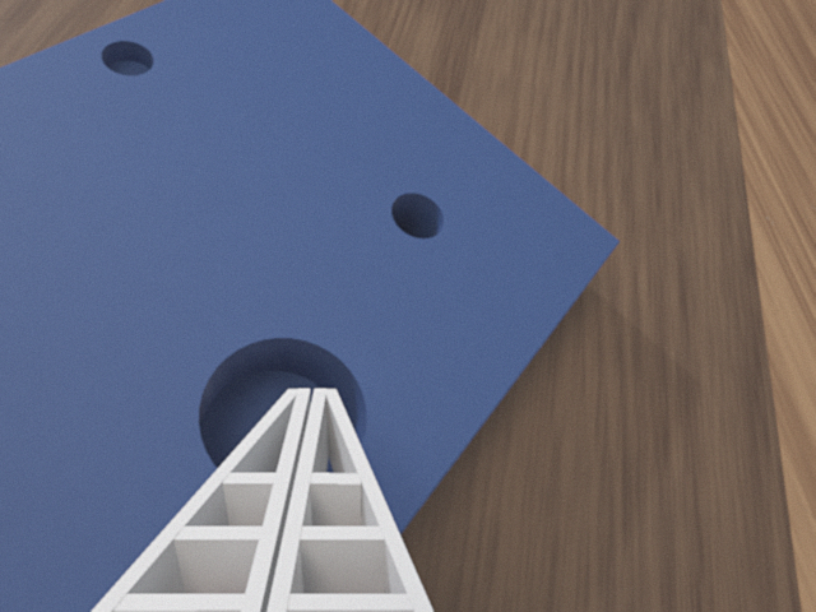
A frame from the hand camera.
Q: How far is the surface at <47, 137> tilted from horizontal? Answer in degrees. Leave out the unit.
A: 0
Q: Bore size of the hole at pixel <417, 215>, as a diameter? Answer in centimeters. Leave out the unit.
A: 1.5
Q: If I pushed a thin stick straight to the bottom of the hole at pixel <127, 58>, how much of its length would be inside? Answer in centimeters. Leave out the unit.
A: 0.7
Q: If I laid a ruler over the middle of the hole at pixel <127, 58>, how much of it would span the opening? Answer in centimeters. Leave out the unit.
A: 1.3
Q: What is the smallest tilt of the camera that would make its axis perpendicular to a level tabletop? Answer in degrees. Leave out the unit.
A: 33
